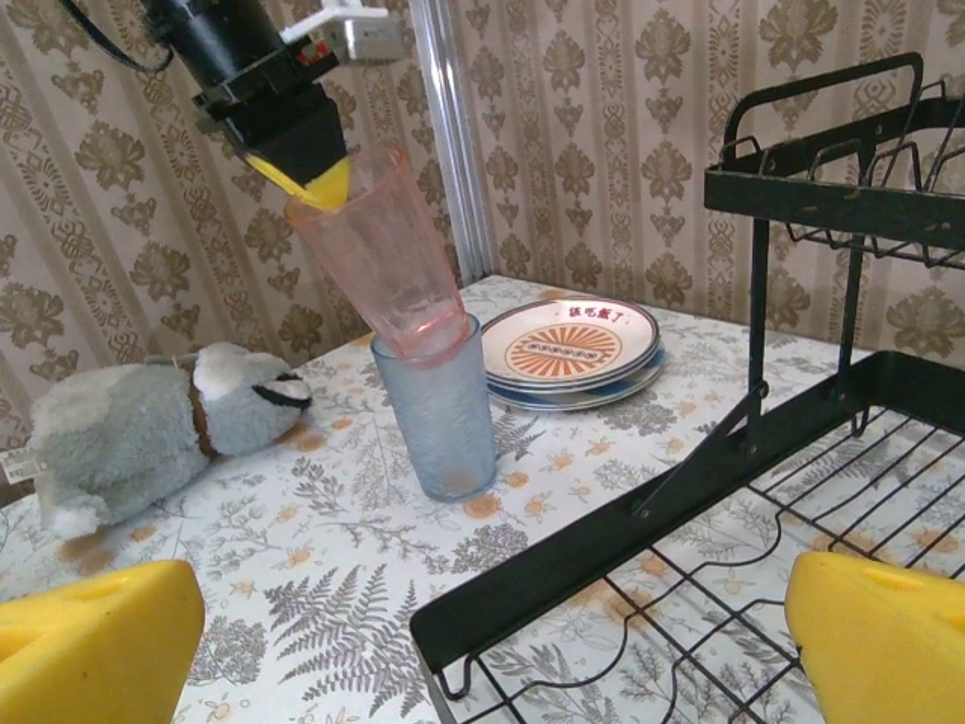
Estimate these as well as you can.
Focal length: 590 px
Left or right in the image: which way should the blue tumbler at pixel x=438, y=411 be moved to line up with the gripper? right
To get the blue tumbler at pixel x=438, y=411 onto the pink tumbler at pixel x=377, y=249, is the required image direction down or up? up
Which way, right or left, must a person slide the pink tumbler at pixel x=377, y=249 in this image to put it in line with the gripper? right
